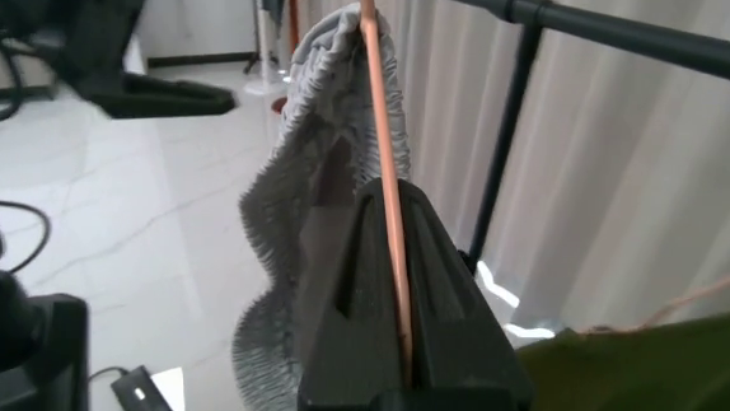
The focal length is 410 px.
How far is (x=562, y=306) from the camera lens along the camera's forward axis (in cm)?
145.5

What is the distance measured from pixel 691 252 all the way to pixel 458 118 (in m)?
0.877

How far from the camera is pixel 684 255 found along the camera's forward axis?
1.038m

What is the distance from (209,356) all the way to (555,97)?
1.383 metres

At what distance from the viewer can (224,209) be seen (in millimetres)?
2057

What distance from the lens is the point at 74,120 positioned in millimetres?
2833

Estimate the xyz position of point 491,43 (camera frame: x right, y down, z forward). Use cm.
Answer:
(44.2, -56.7, 143.9)

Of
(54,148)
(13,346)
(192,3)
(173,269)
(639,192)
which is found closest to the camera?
(13,346)

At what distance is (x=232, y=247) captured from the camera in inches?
71.39

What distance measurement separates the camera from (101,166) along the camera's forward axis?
2.317 metres

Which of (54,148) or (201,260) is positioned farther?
(54,148)

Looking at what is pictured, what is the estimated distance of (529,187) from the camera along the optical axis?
1453mm

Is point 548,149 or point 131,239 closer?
point 548,149

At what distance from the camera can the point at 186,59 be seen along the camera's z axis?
12.185 ft

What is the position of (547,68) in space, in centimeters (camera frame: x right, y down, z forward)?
(56.1, -42.4, 126.8)

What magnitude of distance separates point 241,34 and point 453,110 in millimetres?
2891

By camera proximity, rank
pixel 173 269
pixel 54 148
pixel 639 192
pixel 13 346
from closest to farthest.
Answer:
pixel 13 346 → pixel 639 192 → pixel 173 269 → pixel 54 148

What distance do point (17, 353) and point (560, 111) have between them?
1.355m

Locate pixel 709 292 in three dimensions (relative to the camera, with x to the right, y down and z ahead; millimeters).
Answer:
(825, 208, 997)

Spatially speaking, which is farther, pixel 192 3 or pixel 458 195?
pixel 192 3

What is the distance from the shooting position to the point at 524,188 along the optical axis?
1479 mm

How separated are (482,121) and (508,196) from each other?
300mm

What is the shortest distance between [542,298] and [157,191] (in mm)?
1914
